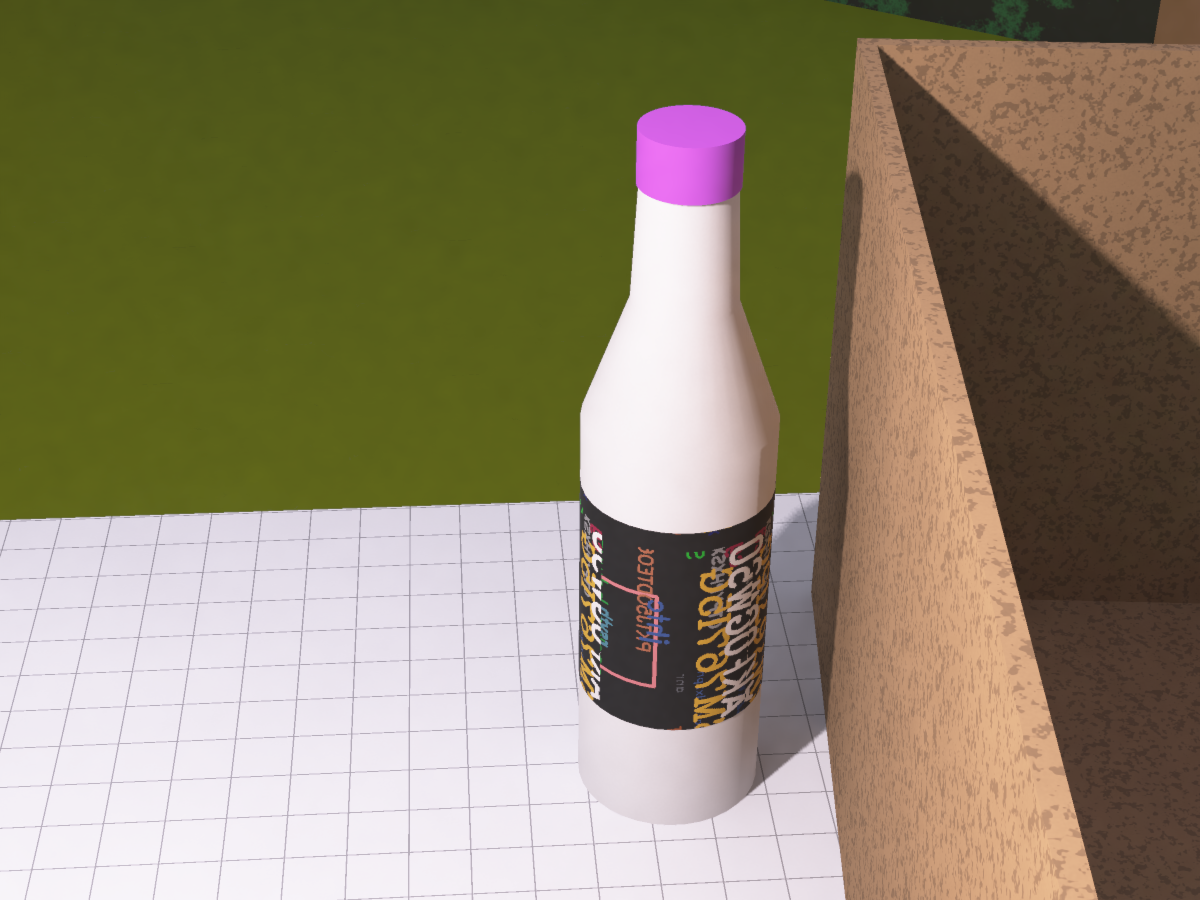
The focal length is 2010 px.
The depth of the bottle located at (677,497) is 585 millimeters.
The depth at pixel (784,635) is 739 millimeters.
The 3D distance between the bottle located at (677,497) and pixel (1121,281) comes to 196 millimeters.
Pixel (885,67) and pixel (688,486) sit about 160 millimeters from each other.
Of pixel (82,256) and pixel (885,67), nearest the camera position is pixel (885,67).
